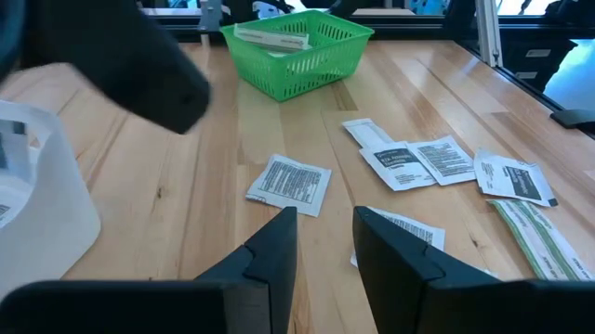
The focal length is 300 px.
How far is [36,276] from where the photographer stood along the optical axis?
163 millimetres

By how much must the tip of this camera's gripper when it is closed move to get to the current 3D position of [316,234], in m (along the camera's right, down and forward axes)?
(0.002, 0.026, 0.102)

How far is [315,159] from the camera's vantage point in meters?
0.272

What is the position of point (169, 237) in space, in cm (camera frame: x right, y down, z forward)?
(-8.9, 4.6, 20.6)

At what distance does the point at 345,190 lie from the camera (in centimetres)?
24.4

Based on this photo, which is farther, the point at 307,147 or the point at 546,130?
the point at 546,130

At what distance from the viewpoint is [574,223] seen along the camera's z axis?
0.227 m

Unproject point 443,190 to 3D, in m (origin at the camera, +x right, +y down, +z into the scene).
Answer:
(0.119, 0.017, 0.248)

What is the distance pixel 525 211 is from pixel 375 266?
211 mm

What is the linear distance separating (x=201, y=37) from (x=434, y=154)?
383 millimetres

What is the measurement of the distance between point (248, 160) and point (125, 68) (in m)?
0.177

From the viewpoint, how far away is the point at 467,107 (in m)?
0.351

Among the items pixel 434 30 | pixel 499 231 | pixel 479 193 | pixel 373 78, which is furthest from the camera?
pixel 434 30

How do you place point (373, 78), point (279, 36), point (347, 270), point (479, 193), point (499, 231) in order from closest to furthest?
point (347, 270), point (499, 231), point (479, 193), point (279, 36), point (373, 78)

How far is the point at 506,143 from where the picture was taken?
30.0cm

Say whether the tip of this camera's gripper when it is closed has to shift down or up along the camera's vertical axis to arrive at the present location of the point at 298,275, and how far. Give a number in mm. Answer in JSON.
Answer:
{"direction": "down", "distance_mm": 47}

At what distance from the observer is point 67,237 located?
0.574ft

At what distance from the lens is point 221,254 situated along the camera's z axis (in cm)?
19.7

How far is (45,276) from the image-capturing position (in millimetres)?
168

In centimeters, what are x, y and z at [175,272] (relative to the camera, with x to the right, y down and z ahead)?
(-7.8, 6.4, 18.7)

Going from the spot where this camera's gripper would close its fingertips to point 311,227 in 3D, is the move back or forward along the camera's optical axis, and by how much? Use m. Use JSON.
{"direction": "forward", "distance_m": 0.106}

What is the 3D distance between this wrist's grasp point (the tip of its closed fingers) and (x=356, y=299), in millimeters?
93

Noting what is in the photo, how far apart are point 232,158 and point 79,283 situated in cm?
23.7

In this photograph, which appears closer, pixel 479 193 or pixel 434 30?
pixel 479 193

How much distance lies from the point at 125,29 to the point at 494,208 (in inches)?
10.35

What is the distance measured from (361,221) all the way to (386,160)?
0.186m

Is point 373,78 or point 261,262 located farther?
point 373,78
